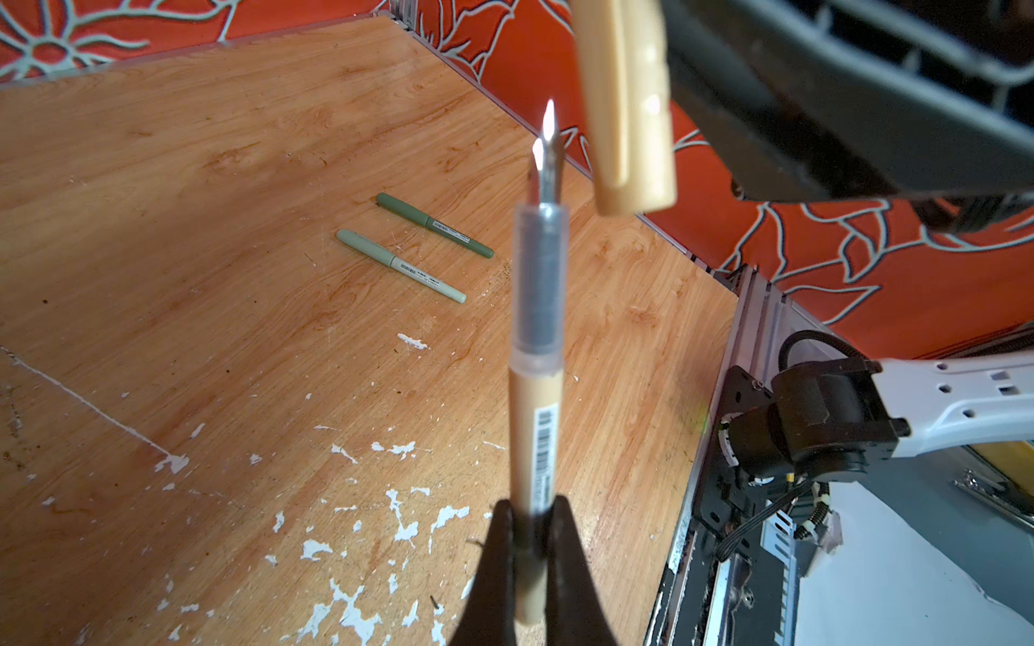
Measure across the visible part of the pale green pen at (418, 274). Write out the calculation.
Real size ≈ 14.1 cm
Edge pixels: (338, 232), (465, 299)
Size in the image = √((465 − 338)² + (299 − 232)²) = 144 px
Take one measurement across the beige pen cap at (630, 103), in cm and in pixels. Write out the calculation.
Real size ≈ 1.3 cm
Edge pixels: (584, 109), (669, 98)
Size in the image = √((669 − 584)² + (109 − 98)²) = 86 px
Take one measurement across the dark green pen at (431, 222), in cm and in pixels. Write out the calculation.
Real size ≈ 14.0 cm
Edge pixels: (376, 196), (493, 253)
Size in the image = √((493 − 376)² + (253 − 196)²) = 130 px
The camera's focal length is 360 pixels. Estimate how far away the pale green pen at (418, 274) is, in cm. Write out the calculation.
Depth = focal length × real size / size in the image = 360 × 14.1 / 144 = 35.2 cm
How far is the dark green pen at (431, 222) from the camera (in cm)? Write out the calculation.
Depth = focal length × real size / size in the image = 360 × 14.0 / 130 = 38.8 cm
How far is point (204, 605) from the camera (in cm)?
21.7
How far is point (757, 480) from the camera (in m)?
0.375
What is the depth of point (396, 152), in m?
0.452
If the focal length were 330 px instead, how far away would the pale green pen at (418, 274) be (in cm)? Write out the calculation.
Depth = focal length × real size / size in the image = 330 × 14.1 / 144 = 32.3 cm
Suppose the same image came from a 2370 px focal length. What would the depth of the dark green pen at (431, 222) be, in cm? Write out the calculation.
Depth = focal length × real size / size in the image = 2370 × 14.0 / 130 = 255.2 cm
